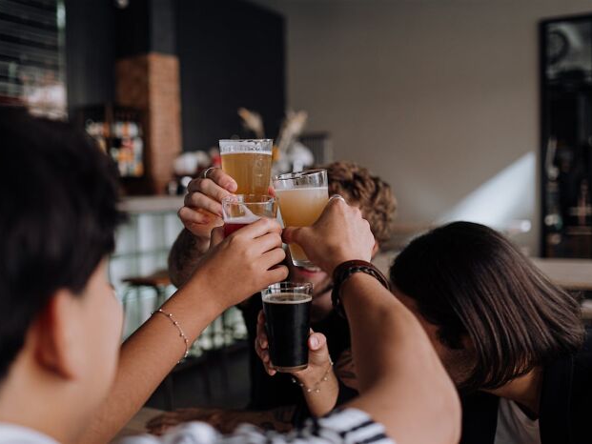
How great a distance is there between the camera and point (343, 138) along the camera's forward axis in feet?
29.0

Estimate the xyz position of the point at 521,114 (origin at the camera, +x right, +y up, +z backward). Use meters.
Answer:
(2.91, 1.38, -7.58)

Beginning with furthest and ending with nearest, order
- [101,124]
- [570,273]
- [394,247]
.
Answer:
[394,247] > [101,124] > [570,273]

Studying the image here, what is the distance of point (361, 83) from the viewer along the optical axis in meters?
8.66

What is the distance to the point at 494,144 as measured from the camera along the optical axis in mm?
7764

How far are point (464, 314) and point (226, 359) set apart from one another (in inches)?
158

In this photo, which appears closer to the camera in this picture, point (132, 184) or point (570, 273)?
point (570, 273)

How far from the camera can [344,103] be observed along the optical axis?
347 inches

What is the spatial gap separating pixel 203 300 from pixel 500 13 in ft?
25.4

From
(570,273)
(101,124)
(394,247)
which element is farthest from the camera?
(394,247)

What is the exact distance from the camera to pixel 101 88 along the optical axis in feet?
21.2

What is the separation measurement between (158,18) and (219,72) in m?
1.42

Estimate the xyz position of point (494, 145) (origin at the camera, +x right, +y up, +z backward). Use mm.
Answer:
(2617, 1013, -7764)

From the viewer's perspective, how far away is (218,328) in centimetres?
515

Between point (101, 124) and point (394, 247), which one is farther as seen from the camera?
point (394, 247)

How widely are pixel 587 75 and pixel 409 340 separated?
7655 millimetres

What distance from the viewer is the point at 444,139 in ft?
26.5

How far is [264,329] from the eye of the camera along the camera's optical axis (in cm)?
110

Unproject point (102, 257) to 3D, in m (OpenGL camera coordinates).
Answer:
(-0.22, -0.04, -0.67)

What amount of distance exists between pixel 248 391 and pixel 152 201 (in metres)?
1.52

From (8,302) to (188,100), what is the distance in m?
6.87

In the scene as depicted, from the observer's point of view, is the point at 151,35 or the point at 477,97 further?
the point at 477,97

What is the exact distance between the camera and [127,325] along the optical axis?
4.49 meters
